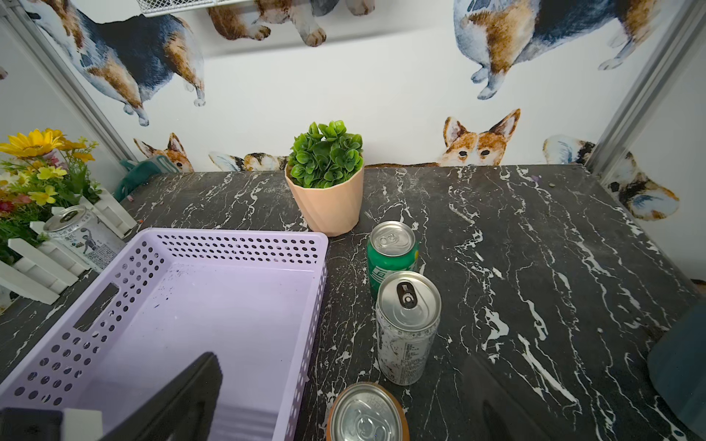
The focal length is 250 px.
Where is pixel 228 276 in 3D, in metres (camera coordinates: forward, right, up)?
(0.445, -0.205, -0.089)

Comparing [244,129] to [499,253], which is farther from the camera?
[244,129]

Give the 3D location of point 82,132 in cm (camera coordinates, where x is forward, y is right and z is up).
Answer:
(64.9, -68.3, 22.5)

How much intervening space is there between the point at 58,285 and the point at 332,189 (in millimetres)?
571

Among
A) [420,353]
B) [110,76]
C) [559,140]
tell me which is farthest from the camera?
[110,76]

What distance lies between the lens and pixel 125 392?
335 mm

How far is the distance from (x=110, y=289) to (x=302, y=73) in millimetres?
545

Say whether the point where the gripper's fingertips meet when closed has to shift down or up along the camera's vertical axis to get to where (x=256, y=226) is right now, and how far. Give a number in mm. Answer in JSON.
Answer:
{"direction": "up", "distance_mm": 45}

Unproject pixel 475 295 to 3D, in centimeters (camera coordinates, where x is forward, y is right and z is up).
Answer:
(36.3, 19.6, -9.9)

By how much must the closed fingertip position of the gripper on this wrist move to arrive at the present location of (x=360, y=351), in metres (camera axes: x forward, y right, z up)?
(0.236, 0.024, -0.110)

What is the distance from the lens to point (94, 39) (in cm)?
54.7

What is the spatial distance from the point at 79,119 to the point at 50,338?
59.8 cm

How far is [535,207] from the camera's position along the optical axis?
18.09 inches

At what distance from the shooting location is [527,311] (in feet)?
1.108

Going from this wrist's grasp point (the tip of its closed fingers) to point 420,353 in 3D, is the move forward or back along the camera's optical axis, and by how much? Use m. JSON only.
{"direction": "forward", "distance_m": 0.133}

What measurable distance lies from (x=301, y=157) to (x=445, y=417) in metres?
0.372

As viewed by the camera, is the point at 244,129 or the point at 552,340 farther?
the point at 244,129

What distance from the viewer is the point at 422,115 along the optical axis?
0.543 meters

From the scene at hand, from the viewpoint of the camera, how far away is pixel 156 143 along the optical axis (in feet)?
2.345

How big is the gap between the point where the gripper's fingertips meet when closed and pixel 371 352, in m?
0.261

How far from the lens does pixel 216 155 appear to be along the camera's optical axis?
2.330 ft

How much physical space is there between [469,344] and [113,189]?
94.1 centimetres

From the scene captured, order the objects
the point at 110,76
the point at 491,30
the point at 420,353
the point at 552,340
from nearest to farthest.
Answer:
1. the point at 420,353
2. the point at 552,340
3. the point at 491,30
4. the point at 110,76

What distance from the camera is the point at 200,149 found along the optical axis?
0.706 metres

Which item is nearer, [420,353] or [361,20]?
[420,353]

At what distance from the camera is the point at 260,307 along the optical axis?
1.295 feet

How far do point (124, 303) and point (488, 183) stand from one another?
2.310ft
